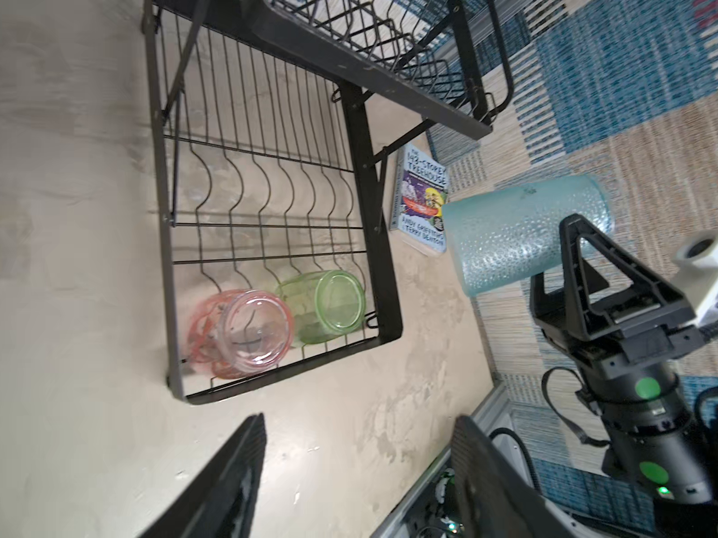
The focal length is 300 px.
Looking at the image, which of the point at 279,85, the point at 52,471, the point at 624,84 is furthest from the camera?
the point at 624,84

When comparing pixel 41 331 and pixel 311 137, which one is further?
pixel 311 137

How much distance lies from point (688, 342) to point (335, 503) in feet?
1.295

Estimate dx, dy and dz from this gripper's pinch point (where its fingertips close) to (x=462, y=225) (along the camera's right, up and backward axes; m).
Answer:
(0.080, 0.081, -0.138)

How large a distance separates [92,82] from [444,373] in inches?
25.05

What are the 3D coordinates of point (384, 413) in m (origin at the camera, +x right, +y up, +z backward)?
(0.039, -0.209, -0.474)

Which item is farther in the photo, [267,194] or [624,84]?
[624,84]

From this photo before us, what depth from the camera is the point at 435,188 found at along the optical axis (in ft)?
2.091

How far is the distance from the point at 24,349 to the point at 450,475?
0.581 m

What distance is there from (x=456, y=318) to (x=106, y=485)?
0.581 meters

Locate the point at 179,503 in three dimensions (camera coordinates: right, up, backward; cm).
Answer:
(-3.7, -4.5, -6.4)

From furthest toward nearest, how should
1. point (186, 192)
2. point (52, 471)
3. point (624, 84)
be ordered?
point (624, 84), point (186, 192), point (52, 471)

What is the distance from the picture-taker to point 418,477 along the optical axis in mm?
498

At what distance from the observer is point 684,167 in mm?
465

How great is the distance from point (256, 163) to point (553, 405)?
0.754m

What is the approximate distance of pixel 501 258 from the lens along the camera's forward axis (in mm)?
230

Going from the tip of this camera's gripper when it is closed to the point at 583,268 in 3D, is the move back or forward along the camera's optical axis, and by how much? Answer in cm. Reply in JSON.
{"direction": "forward", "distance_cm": 11.7}

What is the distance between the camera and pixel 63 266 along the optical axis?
10.39 inches

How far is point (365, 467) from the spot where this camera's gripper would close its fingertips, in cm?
40.2

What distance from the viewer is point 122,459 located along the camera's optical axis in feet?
0.883

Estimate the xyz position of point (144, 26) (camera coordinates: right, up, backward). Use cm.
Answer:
(-23.8, 25.3, -32.9)

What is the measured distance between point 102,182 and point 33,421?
19.7cm

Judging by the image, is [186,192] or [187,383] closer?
[187,383]

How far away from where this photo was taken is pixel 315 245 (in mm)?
430

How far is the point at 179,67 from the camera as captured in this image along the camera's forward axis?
243mm

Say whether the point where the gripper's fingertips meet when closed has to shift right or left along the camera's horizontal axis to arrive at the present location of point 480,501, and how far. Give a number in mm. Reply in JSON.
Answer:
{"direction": "right", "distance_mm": 30}

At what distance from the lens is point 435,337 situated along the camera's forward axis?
593 millimetres
